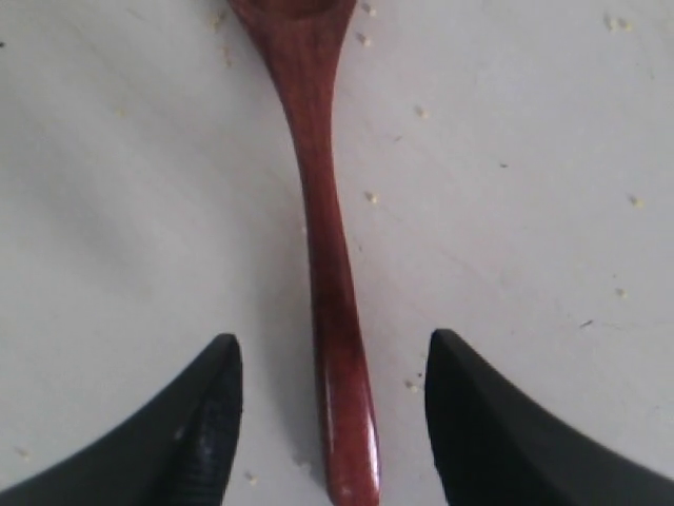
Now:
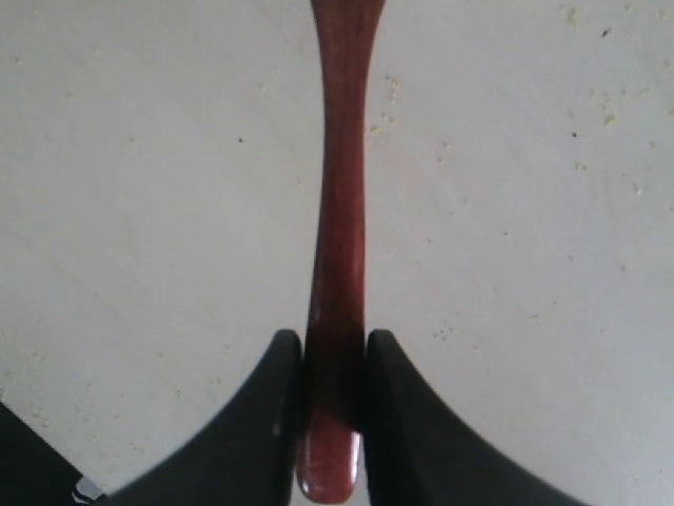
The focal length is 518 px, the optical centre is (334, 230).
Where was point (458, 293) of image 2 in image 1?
[428, 279]
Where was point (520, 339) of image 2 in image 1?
[557, 361]
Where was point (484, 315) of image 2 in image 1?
[483, 318]
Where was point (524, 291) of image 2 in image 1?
[549, 263]
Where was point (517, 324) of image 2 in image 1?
[546, 329]
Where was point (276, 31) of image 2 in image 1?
out of view
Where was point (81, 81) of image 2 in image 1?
out of view
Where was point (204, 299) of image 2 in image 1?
out of view
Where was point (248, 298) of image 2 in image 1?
[39, 329]
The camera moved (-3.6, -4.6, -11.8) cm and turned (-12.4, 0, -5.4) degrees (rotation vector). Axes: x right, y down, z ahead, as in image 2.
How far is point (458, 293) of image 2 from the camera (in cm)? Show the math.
Same point in image 1: (428, 279)
Lens distortion: small
Corrected for the turn = (428, 279) rotated by (12.4, 0, 5.4) degrees = (428, 175)
Parallax in y = 175 - 293 = -118 px
Pixels from centre = 175 - 230 = -55 px
Depth = (focal length * move down - pixels from centre * move ahead) / parallax = (518 * (-4.6) - (-55) * (-11.8)) / (-118) = (-2382.8 - 649) / (-118) = -3031.8 / (-118) = 25.7 cm
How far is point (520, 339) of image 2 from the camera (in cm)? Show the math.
Same point in image 1: (557, 361)
Lens distortion: small
Corrected for the turn = (557, 361) rotated by (12.4, 0, 5.4) degrees = (542, 266)
Parallax in y = 266 - 339 = -73 px
Pixels from centre = 266 - 230 = 36 px
Depth = (focal length * move down - pixels from centre * move ahead) / parallax = (518 * (-4.6) - 36 * (-11.8)) / (-73) = (-2382.8 - (-424.8)) / (-73) = -1958 / (-73) = 26.8 cm
